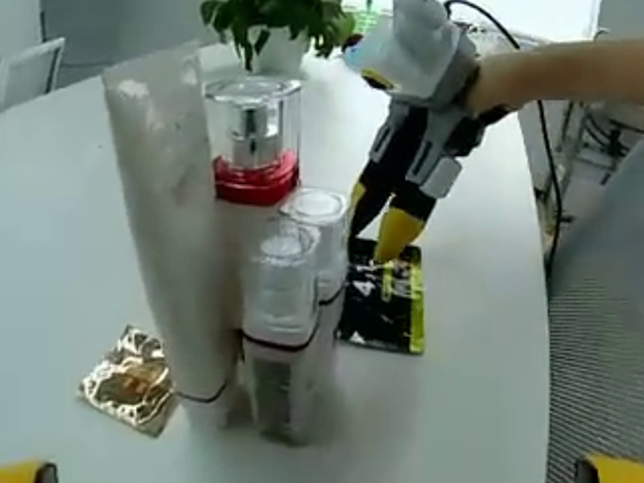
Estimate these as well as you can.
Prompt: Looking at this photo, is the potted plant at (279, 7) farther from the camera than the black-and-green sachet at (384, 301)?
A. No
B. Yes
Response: B.

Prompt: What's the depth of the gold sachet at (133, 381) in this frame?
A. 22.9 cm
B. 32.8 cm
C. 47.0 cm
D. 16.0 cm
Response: A.

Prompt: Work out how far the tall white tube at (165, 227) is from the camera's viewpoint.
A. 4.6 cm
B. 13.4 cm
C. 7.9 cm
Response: B.

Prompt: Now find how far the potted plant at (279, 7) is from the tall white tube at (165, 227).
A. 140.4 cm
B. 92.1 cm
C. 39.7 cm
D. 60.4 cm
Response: B.

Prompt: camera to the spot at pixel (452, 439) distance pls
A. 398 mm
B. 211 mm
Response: B.

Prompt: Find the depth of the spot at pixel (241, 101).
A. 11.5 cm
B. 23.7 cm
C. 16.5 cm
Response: C.

